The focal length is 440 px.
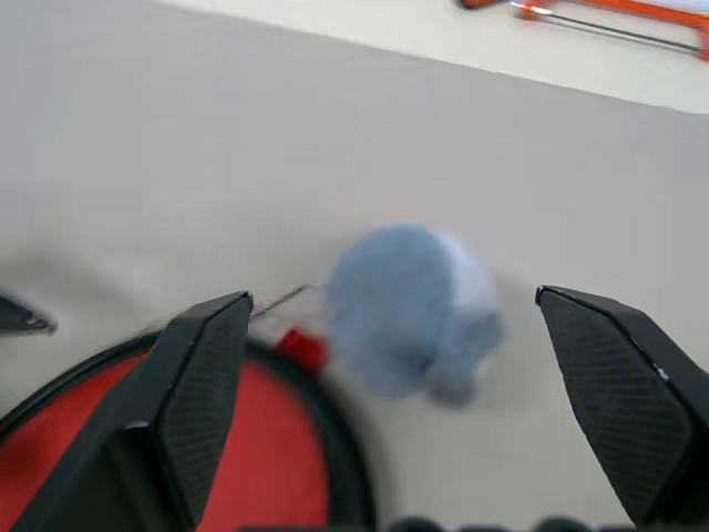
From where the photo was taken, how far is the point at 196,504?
0.230ft

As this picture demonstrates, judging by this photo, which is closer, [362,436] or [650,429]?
[650,429]

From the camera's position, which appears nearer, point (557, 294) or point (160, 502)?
point (160, 502)

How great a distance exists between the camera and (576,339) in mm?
90

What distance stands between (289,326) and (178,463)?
15.8cm

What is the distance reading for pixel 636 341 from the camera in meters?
0.072

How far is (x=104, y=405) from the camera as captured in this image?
0.064 metres

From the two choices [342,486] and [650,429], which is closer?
[650,429]

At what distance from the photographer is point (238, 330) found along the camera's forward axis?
95mm

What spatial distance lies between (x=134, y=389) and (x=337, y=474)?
14.4cm

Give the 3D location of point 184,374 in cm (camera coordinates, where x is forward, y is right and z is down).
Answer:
(6.8, -2.6, 1.7)

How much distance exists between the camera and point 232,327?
0.297 ft

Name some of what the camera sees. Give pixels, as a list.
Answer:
- tag [411, 311]

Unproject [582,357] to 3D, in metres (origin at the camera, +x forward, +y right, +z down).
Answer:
(0.088, 0.047, 0.018)

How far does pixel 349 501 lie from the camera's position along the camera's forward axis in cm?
18.1

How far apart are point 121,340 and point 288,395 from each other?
0.097 metres

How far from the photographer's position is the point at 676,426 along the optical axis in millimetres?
62
